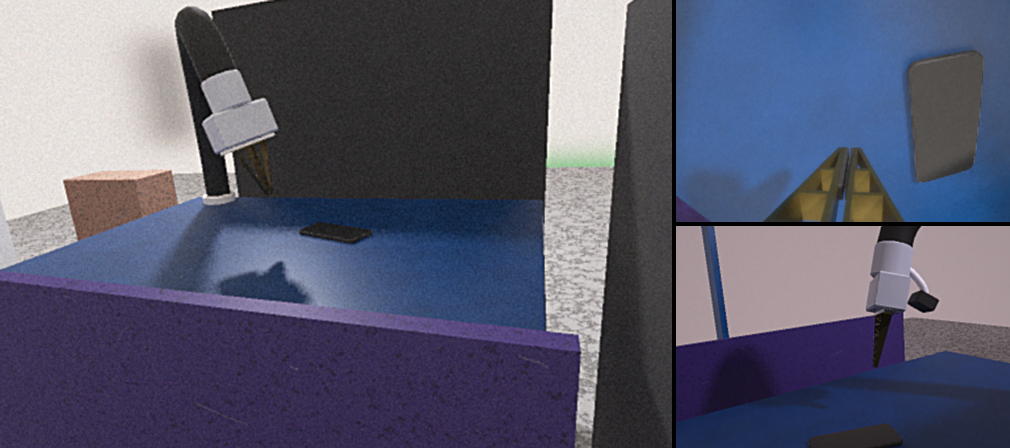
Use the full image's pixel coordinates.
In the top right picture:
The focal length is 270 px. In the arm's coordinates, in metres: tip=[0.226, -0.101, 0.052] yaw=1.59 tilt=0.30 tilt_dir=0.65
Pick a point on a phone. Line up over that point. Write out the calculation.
Phone: at (945, 112)
Going straight down, the gripper lands at: (836, 75)
Offset right in the image ≈ 0.094 m
Offset up in the image ≈ -0.038 m
Image right, in the arm's axes = (cos(yaw), sin(yaw)) = (cos(1.59), sin(1.59)) = (-0.019, 1.000)
Image up, in the arm's axes = (-sin(yaw), cos(yaw)) = (-1.000, -0.019)
Move = offset right × image right + offset up × image up = 0.094 × (-0.019, 1.000) + (-0.038) × (-1.000, -0.019) = (0.036, 0.095) m
Target = tip + move = (0.226, -0.101) + (0.036, 0.095) = (0.262, -0.006) m
Length of the move = √(0.036² + 0.095²) = 0.102 m
Lined up before the move (within 0.02 m)? 0.102 ≥ 0.02, so no
